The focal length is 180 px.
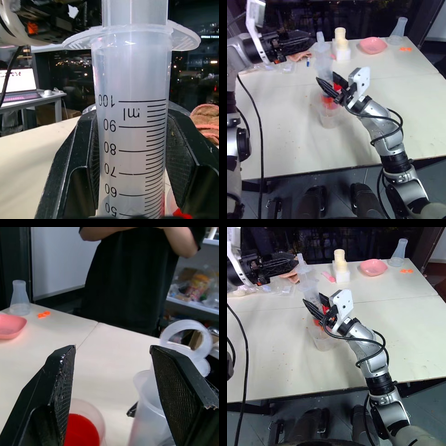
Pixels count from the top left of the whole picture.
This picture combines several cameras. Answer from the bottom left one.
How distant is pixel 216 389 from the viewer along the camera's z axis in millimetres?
68

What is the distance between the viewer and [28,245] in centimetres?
97.9

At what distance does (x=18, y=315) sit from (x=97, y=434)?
0.604m

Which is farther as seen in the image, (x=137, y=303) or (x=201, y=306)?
(x=201, y=306)

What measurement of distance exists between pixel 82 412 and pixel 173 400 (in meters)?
0.246

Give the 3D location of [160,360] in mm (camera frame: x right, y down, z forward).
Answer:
(25, 12, 91)

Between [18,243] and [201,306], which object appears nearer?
[18,243]

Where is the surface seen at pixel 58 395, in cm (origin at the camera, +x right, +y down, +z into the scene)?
(-1.9, 2.2, 6.5)

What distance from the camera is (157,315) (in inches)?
34.83

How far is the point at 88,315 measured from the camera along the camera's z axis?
2.923 ft

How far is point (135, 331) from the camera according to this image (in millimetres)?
880

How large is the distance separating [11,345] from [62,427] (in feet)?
1.798

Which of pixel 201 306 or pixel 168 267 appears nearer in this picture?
pixel 168 267

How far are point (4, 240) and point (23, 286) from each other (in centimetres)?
49.9

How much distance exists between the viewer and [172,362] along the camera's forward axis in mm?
79

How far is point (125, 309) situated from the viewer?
2.795 ft

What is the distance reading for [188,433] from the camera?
0.219ft

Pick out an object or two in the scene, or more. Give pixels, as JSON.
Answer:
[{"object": "plunger ring", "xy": [185, 339]}, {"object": "red cup", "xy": [80, 430]}]
